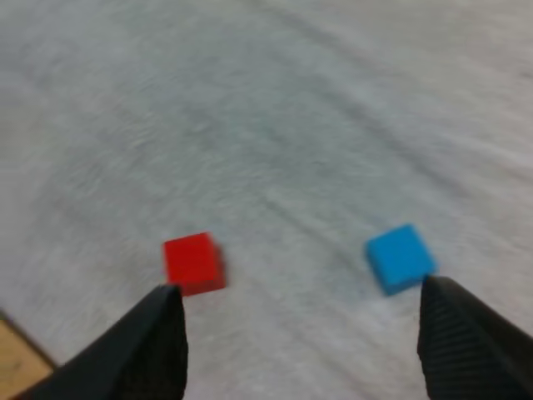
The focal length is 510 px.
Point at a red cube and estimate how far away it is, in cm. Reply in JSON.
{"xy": [193, 262], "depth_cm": 39.8}
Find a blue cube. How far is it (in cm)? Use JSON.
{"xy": [400, 258], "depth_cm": 38.5}
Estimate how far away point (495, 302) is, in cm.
40.2
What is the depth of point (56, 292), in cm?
43.7
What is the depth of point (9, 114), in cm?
51.3
